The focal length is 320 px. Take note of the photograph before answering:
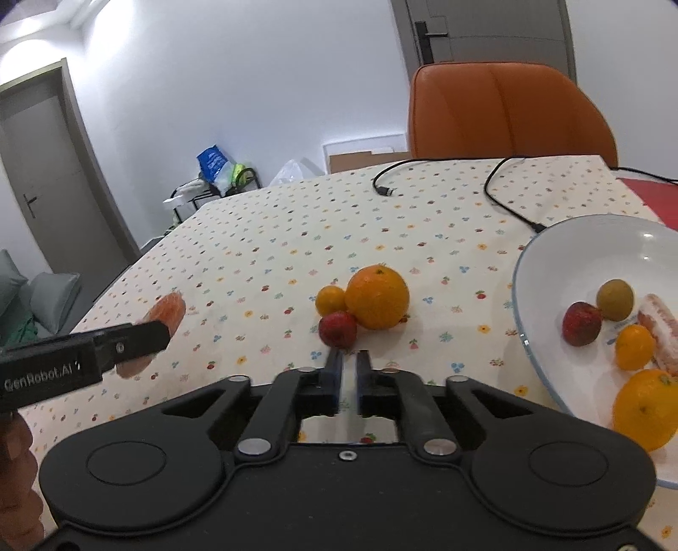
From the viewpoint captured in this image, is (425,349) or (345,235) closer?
(425,349)

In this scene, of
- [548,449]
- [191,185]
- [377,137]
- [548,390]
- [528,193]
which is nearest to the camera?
[548,449]

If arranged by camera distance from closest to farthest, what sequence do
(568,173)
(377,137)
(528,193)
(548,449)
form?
1. (548,449)
2. (528,193)
3. (568,173)
4. (377,137)

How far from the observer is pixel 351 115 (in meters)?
1.505

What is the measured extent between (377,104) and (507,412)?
1.663 meters

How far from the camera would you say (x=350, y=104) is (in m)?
1.466

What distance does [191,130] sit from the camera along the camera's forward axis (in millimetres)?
1737

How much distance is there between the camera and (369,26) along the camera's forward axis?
1.176 metres

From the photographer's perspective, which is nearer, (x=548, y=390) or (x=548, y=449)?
(x=548, y=449)

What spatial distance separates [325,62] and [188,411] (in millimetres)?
1719

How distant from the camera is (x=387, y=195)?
37.2cm

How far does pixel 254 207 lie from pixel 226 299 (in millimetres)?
221

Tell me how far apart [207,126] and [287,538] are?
214.1cm

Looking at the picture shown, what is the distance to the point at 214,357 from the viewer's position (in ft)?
0.707

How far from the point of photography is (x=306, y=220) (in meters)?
0.364

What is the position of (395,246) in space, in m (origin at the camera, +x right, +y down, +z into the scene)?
(0.042, -0.031, 0.276)

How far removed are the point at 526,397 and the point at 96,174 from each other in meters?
2.890

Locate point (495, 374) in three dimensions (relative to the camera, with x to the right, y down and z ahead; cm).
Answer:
(8.0, 5.1, 15.3)

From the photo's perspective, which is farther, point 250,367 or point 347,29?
point 347,29

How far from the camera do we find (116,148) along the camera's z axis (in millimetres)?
1929

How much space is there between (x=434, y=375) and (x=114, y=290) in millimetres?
422

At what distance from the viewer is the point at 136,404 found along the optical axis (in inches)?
7.42

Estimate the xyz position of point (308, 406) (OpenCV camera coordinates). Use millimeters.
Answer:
(-12, 38, 91)
